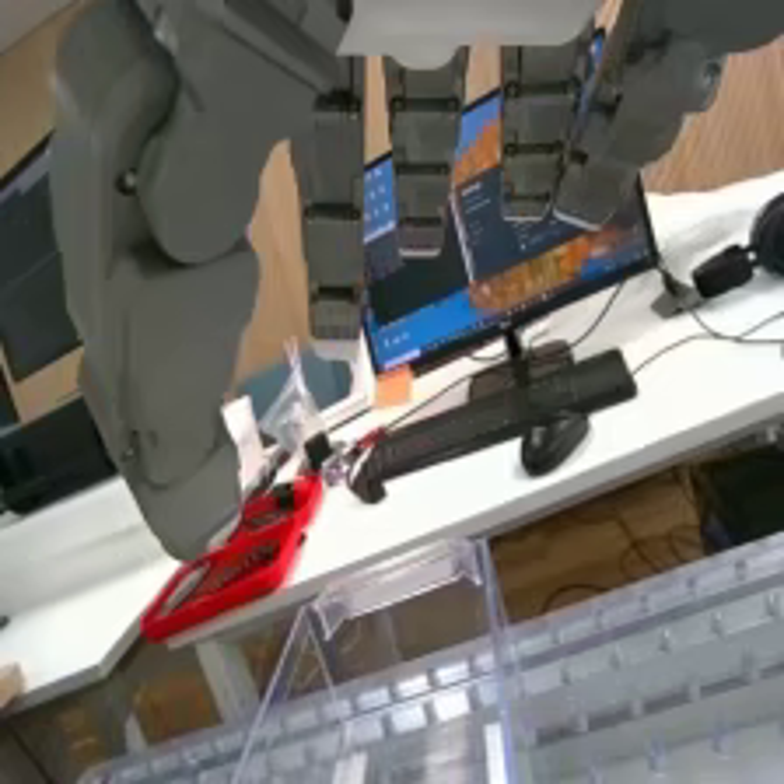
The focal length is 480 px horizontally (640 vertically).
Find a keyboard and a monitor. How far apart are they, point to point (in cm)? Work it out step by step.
Keyboard: pixel (600, 383), depth ≈ 70.2 cm
Monitor: pixel (491, 274), depth ≈ 90.8 cm
Gap in the image plane ≈ 19.7 cm
Depth gap = 90.8 − 70.2 = 20.6 cm
Straight-line distance = √(gap in the image plane² + depth gap²) = √(19.7² + 20.6²) = 28.5 cm
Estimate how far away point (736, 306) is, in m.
0.772
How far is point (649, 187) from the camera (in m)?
2.211
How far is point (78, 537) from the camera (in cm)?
94.0
